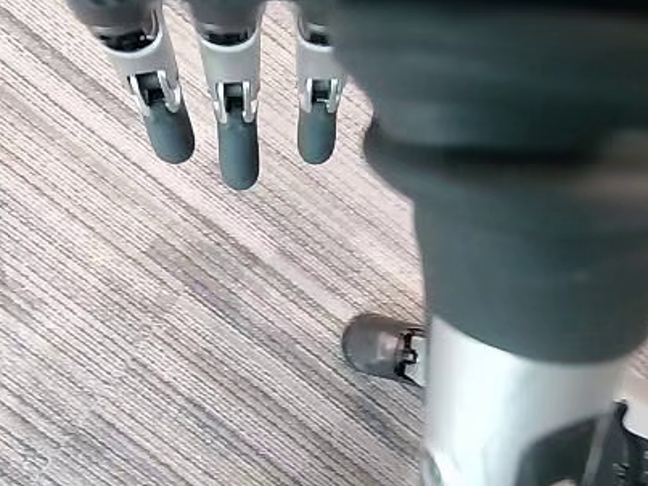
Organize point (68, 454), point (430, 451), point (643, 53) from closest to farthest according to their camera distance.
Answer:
1. point (643, 53)
2. point (430, 451)
3. point (68, 454)

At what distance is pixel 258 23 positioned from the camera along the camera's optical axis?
0.394 ft

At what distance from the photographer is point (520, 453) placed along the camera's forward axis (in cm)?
8.7

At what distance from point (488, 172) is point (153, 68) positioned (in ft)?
0.353

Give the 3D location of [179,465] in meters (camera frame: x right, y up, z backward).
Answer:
(-0.140, -0.215, -0.450)

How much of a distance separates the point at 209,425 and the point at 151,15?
431mm

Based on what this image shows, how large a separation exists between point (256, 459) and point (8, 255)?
316 mm

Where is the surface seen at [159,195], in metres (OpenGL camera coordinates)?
(-0.170, 0.050, -0.487)

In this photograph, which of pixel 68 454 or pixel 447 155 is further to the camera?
pixel 68 454

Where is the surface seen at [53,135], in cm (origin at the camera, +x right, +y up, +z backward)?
(-27.8, 11.1, -47.4)

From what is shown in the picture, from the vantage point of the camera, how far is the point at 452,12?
52mm

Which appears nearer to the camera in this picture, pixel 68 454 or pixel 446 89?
pixel 446 89

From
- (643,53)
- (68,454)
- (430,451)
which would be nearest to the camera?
(643,53)

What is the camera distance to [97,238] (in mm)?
468

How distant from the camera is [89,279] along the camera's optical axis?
1.510ft

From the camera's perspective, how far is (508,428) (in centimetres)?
8.5

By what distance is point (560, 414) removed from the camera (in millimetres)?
83

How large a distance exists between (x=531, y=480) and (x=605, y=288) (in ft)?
0.142

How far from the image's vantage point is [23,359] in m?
0.435

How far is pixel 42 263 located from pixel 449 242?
485 mm

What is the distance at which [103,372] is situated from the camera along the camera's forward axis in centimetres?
44.9
